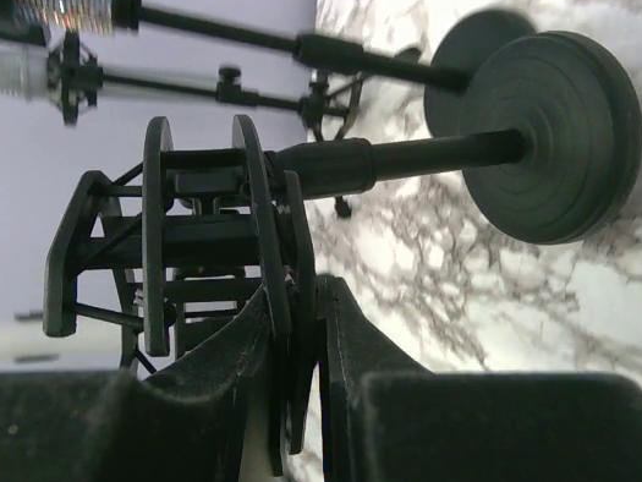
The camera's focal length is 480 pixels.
range delta the point at (446,53) minus the point at (552,332) - 66 mm.
the point at (23,174) z-depth - 569 mm.
nearest pick (the point at (254,458), the point at (499,116)) - The point at (254,458).
the point at (257,32) depth - 276 mm.
the point at (254,458) distance from the point at (552,332) - 272 mm.
measured distance the point at (257,32) to the point at (23,174) - 434 mm.
the point at (499,116) ↔ the point at (446,53) distance - 135 mm.
depth to the point at (64,40) - 438 mm.
